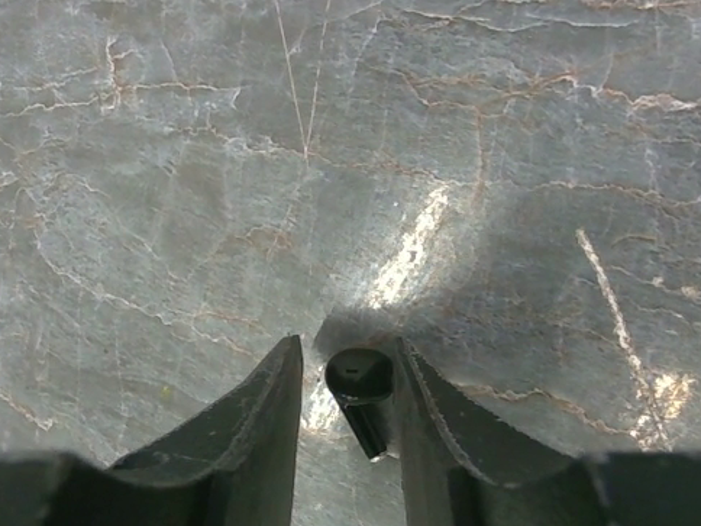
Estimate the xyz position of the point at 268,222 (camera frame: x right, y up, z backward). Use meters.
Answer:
(-0.023, 0.012, -0.164)

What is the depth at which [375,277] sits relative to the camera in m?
0.154

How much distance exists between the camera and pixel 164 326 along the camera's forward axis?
7.04 inches

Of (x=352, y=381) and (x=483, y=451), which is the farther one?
(x=352, y=381)

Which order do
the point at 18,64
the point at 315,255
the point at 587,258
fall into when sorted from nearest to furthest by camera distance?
the point at 587,258 → the point at 315,255 → the point at 18,64

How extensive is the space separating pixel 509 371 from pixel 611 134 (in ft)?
0.206

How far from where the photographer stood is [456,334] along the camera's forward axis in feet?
0.484

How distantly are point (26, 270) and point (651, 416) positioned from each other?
0.198 m

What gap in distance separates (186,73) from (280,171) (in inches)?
1.69

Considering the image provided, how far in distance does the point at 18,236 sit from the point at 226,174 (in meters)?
0.086

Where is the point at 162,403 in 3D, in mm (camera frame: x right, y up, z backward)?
(-60, -45, -181)

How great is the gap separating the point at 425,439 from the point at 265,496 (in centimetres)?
2.5

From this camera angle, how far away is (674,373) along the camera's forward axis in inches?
5.16

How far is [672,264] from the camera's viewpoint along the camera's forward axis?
12.9 cm

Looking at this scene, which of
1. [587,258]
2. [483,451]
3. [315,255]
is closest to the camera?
[483,451]

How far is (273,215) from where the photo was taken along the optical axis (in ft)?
0.535

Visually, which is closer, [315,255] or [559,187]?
[559,187]

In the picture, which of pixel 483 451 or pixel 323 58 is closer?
pixel 483 451

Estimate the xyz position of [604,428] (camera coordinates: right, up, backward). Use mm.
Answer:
(62, -41, -137)

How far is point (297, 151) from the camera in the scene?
159mm

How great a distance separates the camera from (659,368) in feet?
0.433

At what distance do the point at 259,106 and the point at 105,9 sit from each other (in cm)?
6.3

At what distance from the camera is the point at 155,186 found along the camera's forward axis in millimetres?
176
